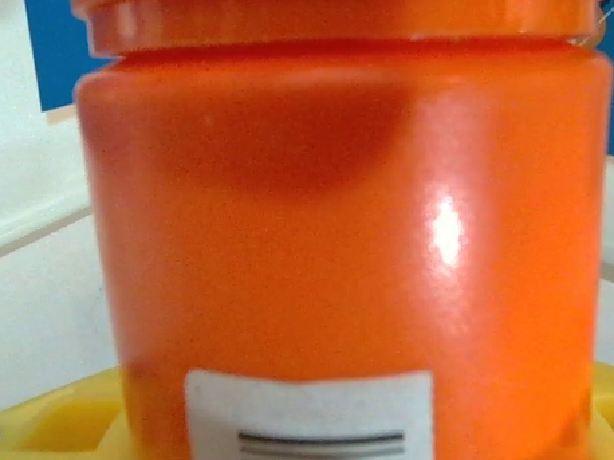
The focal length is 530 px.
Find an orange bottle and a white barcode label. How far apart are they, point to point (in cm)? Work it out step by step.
Orange bottle: pixel (346, 122), depth ≈ 4.3 cm
White barcode label: pixel (354, 437), depth ≈ 4.8 cm
Difference in the image plane ≈ 2.8 cm
Depth difference = 4.8 − 4.3 = 0.5 cm
Straight-line distance = √(difference in the image plane² + depth difference²) = √(2.8² + 0.5²) = 2.8 cm
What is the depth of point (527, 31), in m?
0.05
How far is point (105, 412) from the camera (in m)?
0.07
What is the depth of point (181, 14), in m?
0.05
